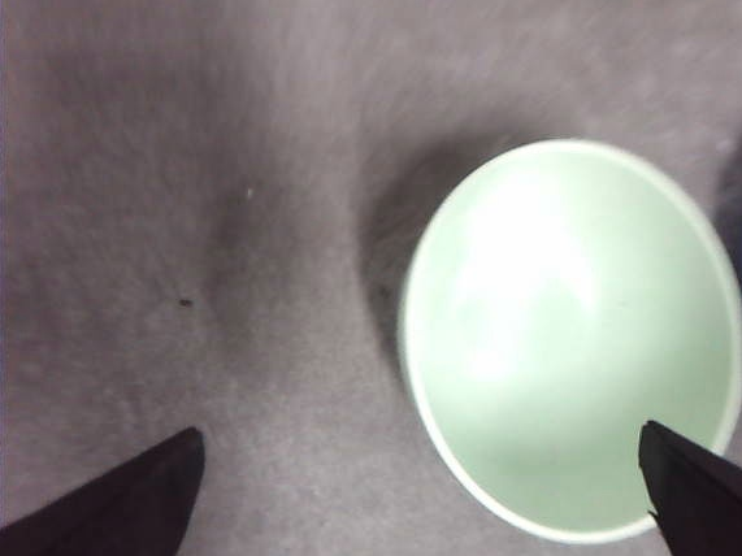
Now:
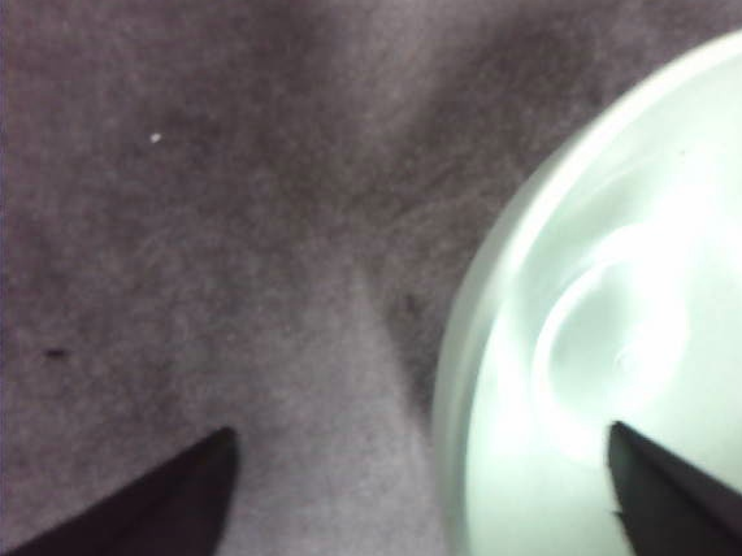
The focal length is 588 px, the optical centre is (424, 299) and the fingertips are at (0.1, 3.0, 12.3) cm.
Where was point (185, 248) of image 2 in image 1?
[260, 250]
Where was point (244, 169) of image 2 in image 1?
[295, 212]
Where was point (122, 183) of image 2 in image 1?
[231, 215]
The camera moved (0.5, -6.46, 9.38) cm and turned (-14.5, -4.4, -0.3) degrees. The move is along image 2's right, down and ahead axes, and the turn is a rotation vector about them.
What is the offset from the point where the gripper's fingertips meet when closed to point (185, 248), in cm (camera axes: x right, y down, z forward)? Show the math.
Same point in image 1: (260, 250)
Lens distortion: small
With the camera's turn undone = (260, 250) rotated by (14.5, 4.4, 0.3) degrees = (301, 95)
Disparity in y = 95 − 248 = -153 px
Pixels from centre = 95 − 299 = -204 px
Depth = (focal length × move down − pixels from centre × move ahead) ÷ disparity = (588 × (-6.46) − (-204) × 9.38) ÷ (-153) = (-3798.48 − (-1913.52)) ÷ (-153) = -1884.96 ÷ (-153) = 12.3 cm
Right of the camera = (x − centre x) × depth ÷ focal length = (185 − 424) × 12.3 ÷ 588 = -5.0 cm
Down from the camera = (y − centre y) × depth ÷ focal length = (248 − 299) × 12.3 ÷ 588 = -1.1 cm
Offset = (right, down, depth) − fingertips = (-5.0, -1.1, 12.3) − (0.1, 3.0, 12.3) = (-5.1, -4.1, 0.0) cm
If I closed now, would that point be between the fingertips? no
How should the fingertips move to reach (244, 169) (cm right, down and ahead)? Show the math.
Same point in image 1: (295, 212)
Lens distortion: small
With the camera's turn undone = (295, 212) rotated by (14.5, 4.4, 0.3) degrees = (335, 52)
Disparity in y = 52 − 169 = -117 px
Pixels from centre = 52 − 299 = -247 px
Depth = (focal length × move down − pixels from centre × move ahead) ÷ disparity = (588 × (-6.46) − (-247) × 9.38) ÷ (-117) = (-3798.48 − (-2316.86)) ÷ (-117) = -1481.62 ÷ (-117) = 12.7 cm
Right of the camera = (x − centre x) × depth ÷ focal length = (244 − 424) × 12.7 ÷ 588 = -3.9 cm
Down from the camera = (y − centre y) × depth ÷ focal length = (169 − 299) × 12.7 ÷ 588 = -2.8 cm
Offset = (right, down, depth) − fingertips = (-3.9, -2.8, 12.7) − (0.1, 3.0, 12.3) = (-4.0, -5.8, 0.4) cm
If I closed now, would that point be between the fingertips? no
